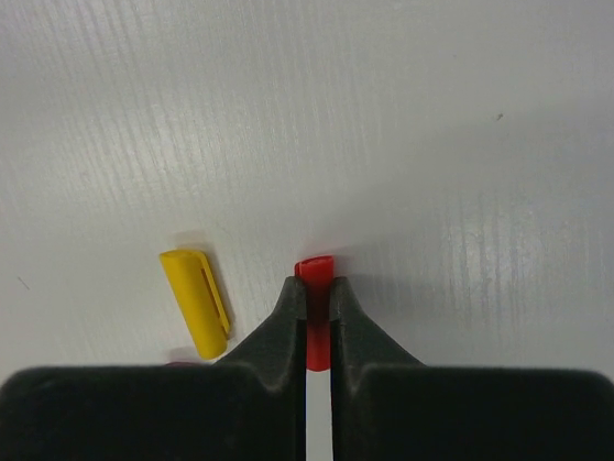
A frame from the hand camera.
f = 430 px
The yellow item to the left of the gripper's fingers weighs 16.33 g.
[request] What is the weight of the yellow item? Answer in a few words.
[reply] 16.33 g
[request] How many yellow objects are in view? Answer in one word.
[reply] One
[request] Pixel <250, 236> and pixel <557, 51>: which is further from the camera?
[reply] Pixel <250, 236>
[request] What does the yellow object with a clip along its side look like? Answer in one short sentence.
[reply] It looks like a pen cap.
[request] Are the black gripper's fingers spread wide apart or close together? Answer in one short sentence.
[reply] The gripper's fingers are close together.
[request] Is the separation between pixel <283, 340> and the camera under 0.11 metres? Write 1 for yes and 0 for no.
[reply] 1
